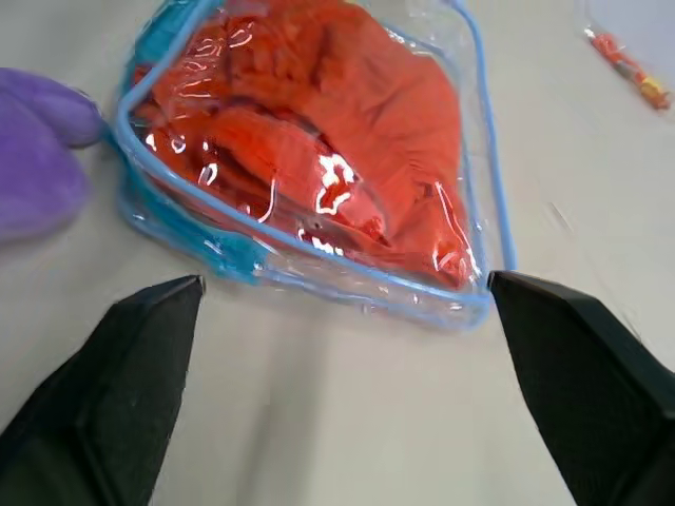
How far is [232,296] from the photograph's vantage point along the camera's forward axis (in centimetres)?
17.9

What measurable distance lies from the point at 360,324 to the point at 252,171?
0.280ft

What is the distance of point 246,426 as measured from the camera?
0.156 m

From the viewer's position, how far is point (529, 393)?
0.270 ft

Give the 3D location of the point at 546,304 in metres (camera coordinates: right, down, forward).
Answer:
(0.041, 0.010, 0.077)

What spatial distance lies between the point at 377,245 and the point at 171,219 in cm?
9.0

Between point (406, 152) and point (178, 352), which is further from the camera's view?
point (406, 152)

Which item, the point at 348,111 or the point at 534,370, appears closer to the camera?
the point at 534,370

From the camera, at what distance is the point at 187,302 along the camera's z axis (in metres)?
0.092

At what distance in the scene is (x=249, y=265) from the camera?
0.174 m

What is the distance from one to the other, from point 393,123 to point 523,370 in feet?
0.540

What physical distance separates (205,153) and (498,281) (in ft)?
0.405

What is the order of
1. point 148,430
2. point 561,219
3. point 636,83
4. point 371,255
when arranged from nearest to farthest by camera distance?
point 148,430 → point 371,255 → point 561,219 → point 636,83

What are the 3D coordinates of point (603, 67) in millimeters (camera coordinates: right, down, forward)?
(383, -256, 572)

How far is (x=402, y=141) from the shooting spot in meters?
0.218

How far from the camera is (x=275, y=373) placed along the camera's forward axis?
0.172m

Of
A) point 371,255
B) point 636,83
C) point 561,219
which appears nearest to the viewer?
point 371,255

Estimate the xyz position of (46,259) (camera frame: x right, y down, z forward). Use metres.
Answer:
(-0.109, 0.003, 0.159)

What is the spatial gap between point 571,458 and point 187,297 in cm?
8.0

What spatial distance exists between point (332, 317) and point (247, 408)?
55mm

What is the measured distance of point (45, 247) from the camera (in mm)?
161

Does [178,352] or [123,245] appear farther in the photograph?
[123,245]

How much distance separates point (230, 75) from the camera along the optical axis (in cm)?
18.9
